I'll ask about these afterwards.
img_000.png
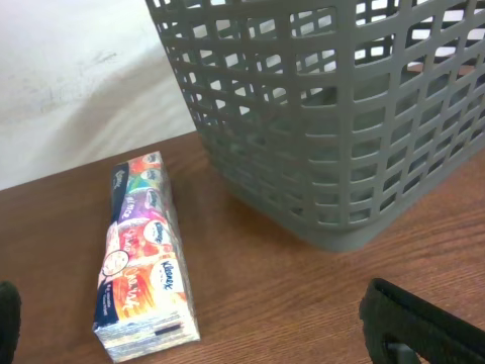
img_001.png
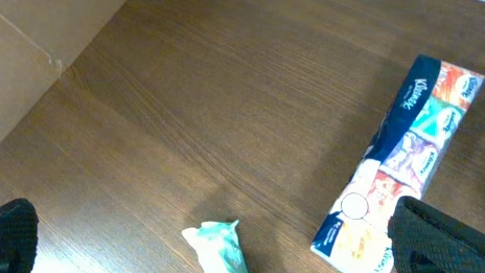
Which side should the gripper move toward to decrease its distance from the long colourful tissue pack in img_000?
left
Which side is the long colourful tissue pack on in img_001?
right
